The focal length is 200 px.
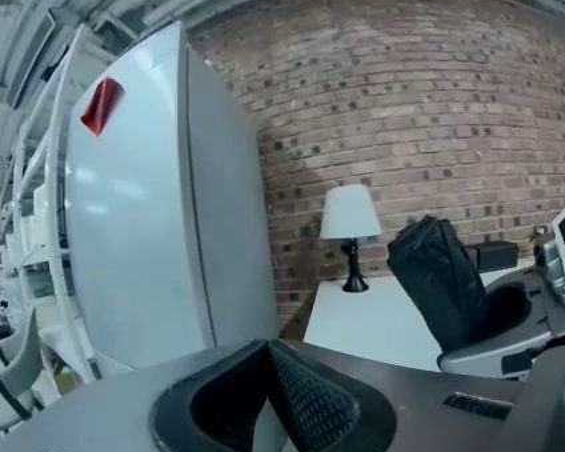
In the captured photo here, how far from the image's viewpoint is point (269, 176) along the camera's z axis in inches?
35.29

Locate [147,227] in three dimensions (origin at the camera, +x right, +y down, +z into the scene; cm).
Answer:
(-25.6, -0.1, 33.3)

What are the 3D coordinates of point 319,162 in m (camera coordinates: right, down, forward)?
(0.157, -0.273, 0.844)

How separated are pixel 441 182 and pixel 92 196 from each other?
1177 millimetres

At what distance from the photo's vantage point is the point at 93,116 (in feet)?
1.16

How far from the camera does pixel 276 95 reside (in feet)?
2.89

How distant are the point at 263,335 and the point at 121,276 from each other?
0.48 m

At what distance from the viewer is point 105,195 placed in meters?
0.36

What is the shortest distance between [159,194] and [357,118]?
82.8 cm

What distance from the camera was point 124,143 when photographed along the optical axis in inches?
13.59

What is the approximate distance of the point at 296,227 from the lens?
0.87m

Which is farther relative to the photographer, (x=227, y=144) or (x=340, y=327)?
(x=227, y=144)

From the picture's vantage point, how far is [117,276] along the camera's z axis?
0.36m

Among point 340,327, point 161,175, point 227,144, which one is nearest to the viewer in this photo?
point 161,175

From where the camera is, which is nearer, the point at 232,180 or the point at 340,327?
the point at 340,327

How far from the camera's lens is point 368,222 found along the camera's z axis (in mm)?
617

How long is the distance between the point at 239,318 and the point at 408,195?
0.77 m

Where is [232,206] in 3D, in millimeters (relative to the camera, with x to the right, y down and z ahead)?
(-135, -56, 534)

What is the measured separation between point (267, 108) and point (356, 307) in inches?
35.83

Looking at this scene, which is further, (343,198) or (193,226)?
(343,198)

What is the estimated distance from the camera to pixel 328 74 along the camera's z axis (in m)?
0.82

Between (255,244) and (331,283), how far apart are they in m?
0.36

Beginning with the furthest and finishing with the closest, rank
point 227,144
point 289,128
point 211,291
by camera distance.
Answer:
1. point 289,128
2. point 227,144
3. point 211,291
